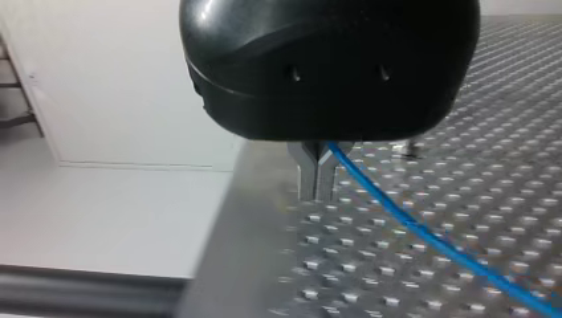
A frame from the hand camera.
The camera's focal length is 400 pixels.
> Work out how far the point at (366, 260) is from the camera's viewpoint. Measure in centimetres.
22
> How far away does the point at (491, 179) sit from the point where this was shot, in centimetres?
29
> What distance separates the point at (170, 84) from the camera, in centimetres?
134
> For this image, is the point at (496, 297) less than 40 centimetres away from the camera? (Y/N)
Y
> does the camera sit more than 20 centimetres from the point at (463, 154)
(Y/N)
Y
